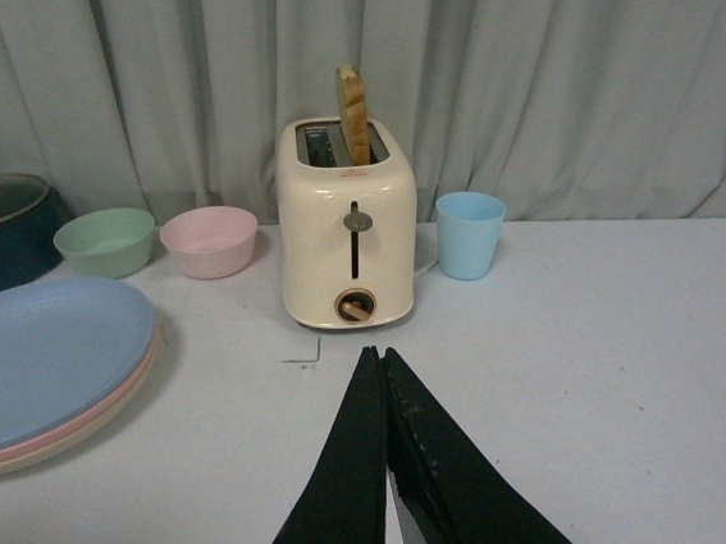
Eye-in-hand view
Determine if the pink bowl near (195, 233) sits right or left of the blue plate near (13, 365) in the picture.
Right
If the robot picked up the toaster, would it need to carry it left or right to reach the pink bowl near (195, 233)?
Left
The toaster doesn't move, so does the pink bowl near (195, 233) have to travel farther from the camera or closer to the camera to get to it?
Closer
Is the 30 cm finger gap too small to fit the toaster? Write 1 for yes and 0 for no.
0
Is the measured width of the pink bowl near (195, 233) below 6 cm? Write 1 for yes and 0 for no.
0
